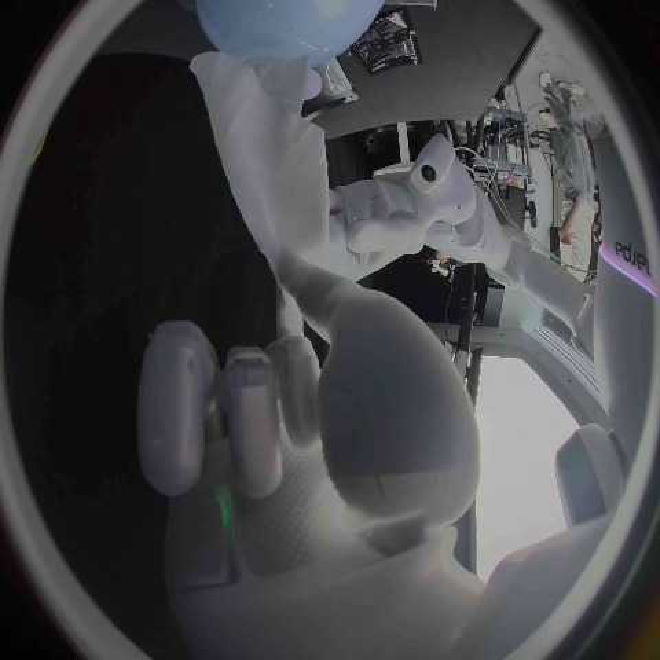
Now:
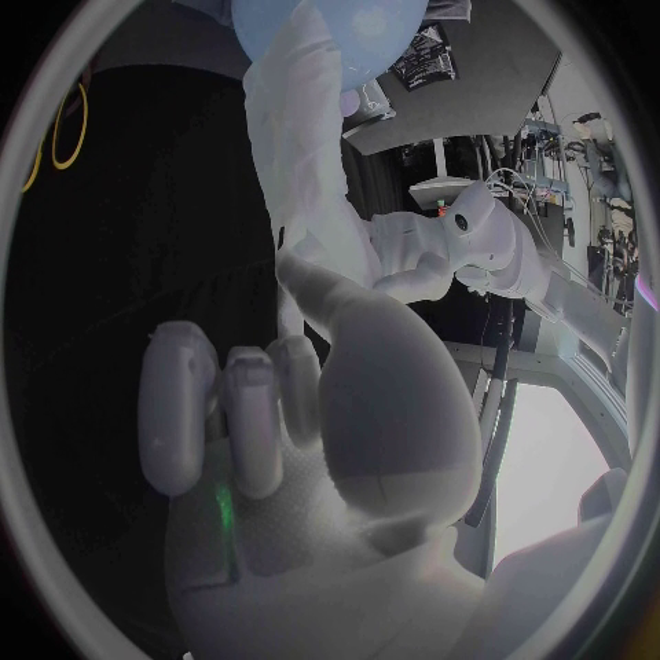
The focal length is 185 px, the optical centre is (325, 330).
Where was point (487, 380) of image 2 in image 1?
[453, 352]
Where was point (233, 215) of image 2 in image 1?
[192, 203]
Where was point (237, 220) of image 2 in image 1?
[197, 208]
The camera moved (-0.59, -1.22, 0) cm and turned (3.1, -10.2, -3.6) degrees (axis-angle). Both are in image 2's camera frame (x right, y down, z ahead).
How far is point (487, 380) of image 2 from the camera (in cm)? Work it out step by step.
Match in image 1: (453, 352)
Lens distortion: too large to triangulate
Depth ~ 43.4 cm
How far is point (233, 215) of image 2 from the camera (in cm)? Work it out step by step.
Match in image 1: (192, 203)
Lens distortion: too large to triangulate
Depth ~ 53.1 cm
